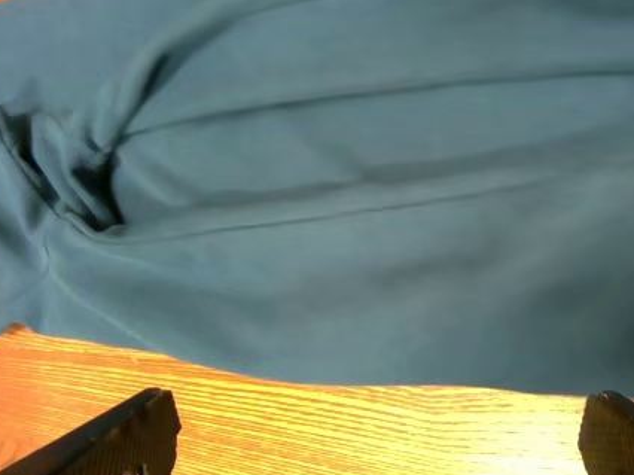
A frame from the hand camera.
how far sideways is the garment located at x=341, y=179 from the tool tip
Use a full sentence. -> The left-right offset of the garment with respect to the end effector is 2.0 centimetres to the left.
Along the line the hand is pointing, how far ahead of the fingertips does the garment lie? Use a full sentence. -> Along where the gripper points, the separation between its tips and the garment is 17.4 centimetres.
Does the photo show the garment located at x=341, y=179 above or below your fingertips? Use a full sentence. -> In the photo, the garment located at x=341, y=179 is above the fingertips.
